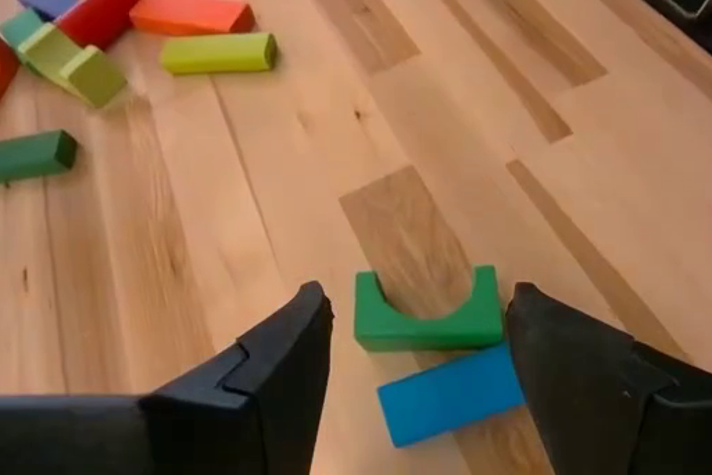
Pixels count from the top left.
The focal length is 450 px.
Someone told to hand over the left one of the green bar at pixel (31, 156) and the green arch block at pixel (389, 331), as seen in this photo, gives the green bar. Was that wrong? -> No
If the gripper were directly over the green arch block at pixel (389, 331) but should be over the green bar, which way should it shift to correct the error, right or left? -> Left
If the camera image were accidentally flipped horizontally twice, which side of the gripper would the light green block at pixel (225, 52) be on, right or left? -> Left
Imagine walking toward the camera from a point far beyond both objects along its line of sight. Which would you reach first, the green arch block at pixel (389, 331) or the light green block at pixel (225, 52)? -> The light green block
